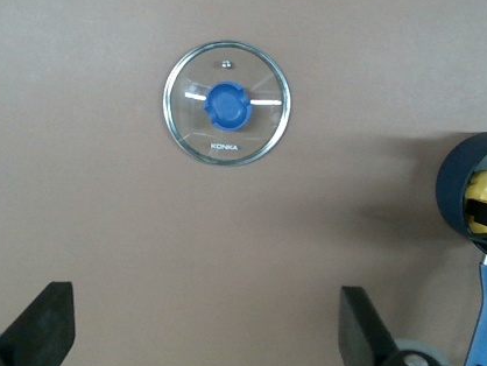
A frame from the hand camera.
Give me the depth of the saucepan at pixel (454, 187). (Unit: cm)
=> 59.8 cm
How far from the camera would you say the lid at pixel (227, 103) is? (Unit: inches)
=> 22.3 in
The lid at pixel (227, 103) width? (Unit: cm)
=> 17.3 cm
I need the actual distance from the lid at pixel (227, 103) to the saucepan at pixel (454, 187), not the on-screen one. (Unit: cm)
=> 32.2 cm
